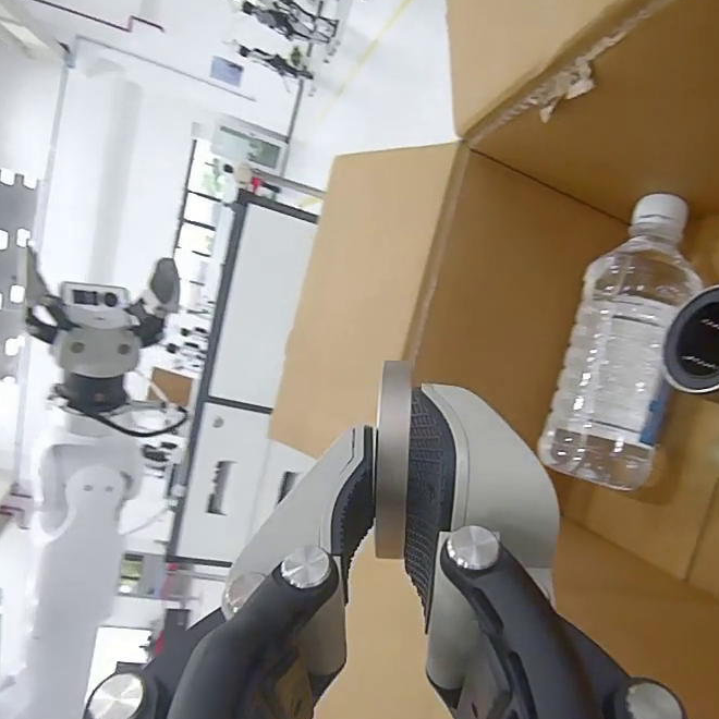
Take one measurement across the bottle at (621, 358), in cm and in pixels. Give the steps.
Actual size ≈ 18.0 cm
Edge pixels: (588, 481), (667, 194)
Apparent size = sqrt((667 - 588)^2 + (481 - 194)^2) = 298 px
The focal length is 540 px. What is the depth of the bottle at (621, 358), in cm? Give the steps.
Depth = focal length * actual size / apparent size = 540 * 18.0 / 298 = 32.6 cm
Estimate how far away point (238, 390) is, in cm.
97.1
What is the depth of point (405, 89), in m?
3.045
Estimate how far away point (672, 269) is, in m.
0.309
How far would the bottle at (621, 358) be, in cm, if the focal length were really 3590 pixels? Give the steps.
Depth = focal length * actual size / apparent size = 3590 * 18.0 / 298 = 216.8 cm
